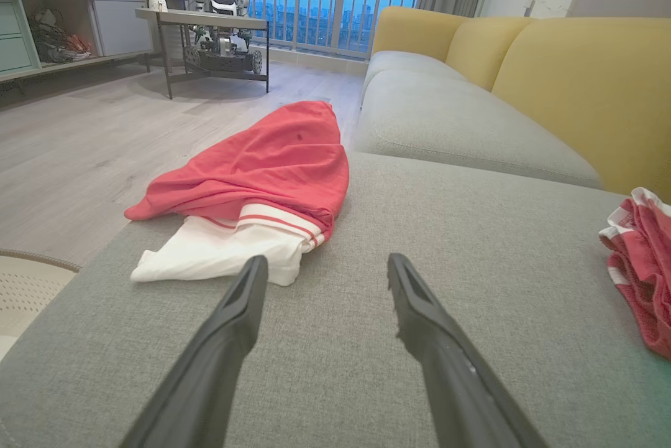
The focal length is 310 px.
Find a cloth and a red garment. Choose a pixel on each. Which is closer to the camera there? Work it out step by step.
Cloth: pixel (260, 188), depth ≈ 28.4 cm
Red garment: pixel (277, 167), depth ≈ 32.1 cm
Depths: 28.4 < 32.1
Closer: cloth
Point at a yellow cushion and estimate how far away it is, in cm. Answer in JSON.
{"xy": [484, 36], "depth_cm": 162.3}
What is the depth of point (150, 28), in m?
2.18
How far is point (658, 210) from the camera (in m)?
0.24
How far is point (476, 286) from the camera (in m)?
0.25
